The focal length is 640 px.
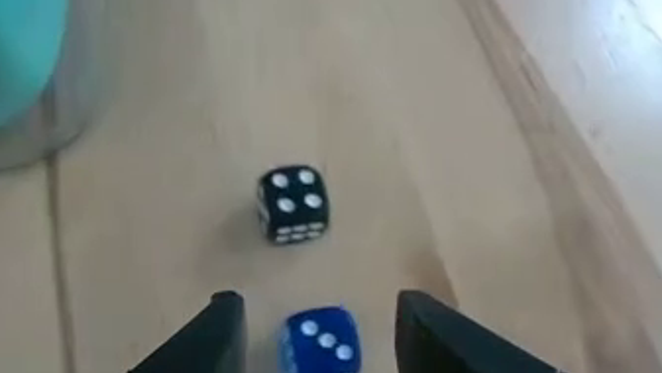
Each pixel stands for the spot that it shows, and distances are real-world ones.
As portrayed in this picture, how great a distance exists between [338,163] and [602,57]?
0.295 feet

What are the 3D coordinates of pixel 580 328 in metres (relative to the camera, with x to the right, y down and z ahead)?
(0.058, 0.033, 0.153)

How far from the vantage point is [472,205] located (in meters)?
0.16

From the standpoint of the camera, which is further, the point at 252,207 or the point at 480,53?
the point at 480,53

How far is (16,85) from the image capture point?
5.04 inches

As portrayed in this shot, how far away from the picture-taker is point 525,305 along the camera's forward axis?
0.15 meters

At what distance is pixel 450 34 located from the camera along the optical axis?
7.47 inches

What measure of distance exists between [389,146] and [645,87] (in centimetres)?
8.2

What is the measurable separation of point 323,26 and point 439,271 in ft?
0.25

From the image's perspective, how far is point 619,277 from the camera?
16.2 centimetres

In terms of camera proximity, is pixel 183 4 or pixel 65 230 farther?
pixel 183 4

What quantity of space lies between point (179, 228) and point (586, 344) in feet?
0.32

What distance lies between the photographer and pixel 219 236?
5.74 inches

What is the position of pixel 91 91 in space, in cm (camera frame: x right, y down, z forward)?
(-6.0, -2.4, 15.7)

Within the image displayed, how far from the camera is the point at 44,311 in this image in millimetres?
129

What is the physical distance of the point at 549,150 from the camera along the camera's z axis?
17.6 centimetres

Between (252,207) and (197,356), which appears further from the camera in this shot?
(252,207)

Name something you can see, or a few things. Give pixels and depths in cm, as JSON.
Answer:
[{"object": "tiny blue die", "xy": [319, 352], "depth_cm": 12.5}, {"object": "tiny black die", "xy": [293, 203], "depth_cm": 13.8}]
